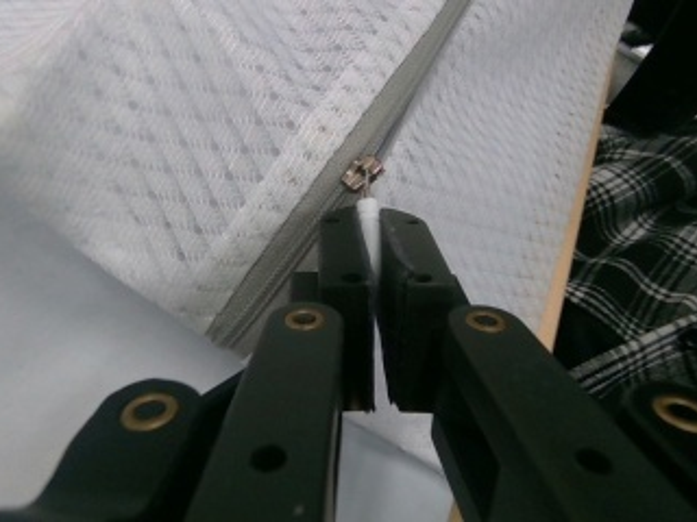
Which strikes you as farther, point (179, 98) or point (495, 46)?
point (495, 46)

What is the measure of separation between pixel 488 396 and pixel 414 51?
0.441ft

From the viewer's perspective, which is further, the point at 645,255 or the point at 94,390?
the point at 645,255

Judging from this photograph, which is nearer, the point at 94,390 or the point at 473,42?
the point at 94,390

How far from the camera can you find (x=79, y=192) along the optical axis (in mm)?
124

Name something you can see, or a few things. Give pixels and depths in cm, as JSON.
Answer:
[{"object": "slider", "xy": [362, 170], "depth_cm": 14.5}]

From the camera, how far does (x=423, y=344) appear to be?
0.084m

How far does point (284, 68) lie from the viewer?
151 millimetres

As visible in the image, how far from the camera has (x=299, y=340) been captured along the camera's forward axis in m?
0.071

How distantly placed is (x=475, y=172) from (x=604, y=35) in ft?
0.389

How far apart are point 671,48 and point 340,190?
43.4cm

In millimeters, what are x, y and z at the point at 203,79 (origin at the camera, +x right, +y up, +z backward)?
(-45, 57, -146)

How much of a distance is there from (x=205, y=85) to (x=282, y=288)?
70mm

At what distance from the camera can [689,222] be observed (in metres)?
0.279

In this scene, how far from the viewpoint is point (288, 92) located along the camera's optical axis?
14.8 centimetres

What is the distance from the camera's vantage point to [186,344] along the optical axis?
4.71 inches

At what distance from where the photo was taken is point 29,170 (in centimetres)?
12.2

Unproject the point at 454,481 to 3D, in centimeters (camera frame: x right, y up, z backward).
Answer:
(1.6, -3.5, -7.4)
